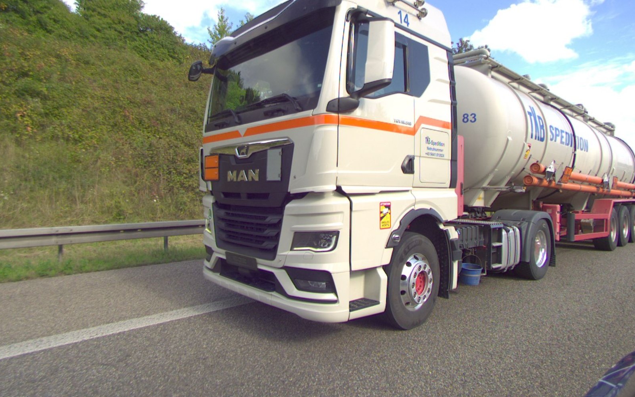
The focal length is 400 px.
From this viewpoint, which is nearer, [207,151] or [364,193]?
[364,193]

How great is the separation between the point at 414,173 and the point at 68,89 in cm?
1588

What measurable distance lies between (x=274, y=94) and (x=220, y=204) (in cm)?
144

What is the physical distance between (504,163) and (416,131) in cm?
303

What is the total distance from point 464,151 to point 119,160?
37.4 feet

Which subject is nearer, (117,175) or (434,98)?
(434,98)

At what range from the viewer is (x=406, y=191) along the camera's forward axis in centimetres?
411

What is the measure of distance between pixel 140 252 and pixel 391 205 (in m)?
6.75

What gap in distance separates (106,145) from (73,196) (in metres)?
3.34

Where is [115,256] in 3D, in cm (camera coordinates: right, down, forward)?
(-472, 131, 903)

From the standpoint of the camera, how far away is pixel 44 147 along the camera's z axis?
12241 millimetres

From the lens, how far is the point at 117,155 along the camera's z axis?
1288cm

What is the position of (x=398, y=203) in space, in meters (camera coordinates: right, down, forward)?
(0.79, 0.04, 3.95)

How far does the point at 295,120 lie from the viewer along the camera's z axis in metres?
3.67

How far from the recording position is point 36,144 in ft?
39.9

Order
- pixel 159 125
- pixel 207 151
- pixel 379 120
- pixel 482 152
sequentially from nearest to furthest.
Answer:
pixel 379 120
pixel 207 151
pixel 482 152
pixel 159 125

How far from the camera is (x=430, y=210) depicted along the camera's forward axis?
14.1 feet

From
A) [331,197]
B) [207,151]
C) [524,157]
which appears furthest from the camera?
[524,157]

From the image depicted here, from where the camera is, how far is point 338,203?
137 inches

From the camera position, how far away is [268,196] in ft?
13.0

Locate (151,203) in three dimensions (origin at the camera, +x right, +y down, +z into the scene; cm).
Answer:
(-513, 14, 1192)

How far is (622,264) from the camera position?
8.15 m

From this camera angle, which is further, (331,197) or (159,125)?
(159,125)
